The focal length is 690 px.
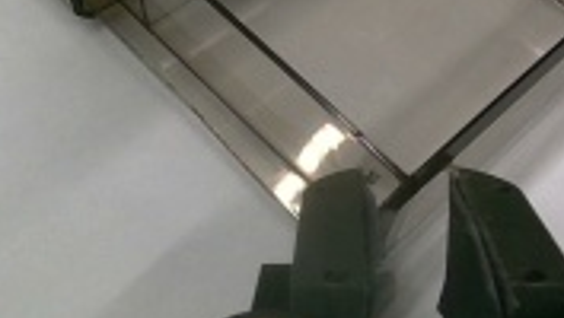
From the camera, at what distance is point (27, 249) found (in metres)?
0.122

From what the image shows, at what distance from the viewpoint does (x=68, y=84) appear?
0.455ft

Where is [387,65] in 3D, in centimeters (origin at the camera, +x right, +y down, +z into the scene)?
(2.2, -1.9, 14.2)

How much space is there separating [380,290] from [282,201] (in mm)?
30

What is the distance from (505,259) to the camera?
74mm

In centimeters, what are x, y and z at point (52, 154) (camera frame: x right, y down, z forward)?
(-4.2, -0.1, 13.1)

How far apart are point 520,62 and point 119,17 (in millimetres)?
84

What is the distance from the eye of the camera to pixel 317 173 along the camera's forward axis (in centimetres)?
11.5

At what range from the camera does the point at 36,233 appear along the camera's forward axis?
12.3 centimetres

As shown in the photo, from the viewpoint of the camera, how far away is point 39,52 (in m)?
0.142

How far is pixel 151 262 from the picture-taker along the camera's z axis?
12.1 cm

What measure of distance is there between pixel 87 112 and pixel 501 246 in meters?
0.087

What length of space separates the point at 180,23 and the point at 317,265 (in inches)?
2.07

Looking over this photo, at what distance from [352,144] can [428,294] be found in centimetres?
2.9

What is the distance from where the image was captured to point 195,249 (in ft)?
0.401

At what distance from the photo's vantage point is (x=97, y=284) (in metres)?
0.119

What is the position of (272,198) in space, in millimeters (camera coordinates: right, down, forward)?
(-1, 7, 127)

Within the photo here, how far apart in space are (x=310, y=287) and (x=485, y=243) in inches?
0.85
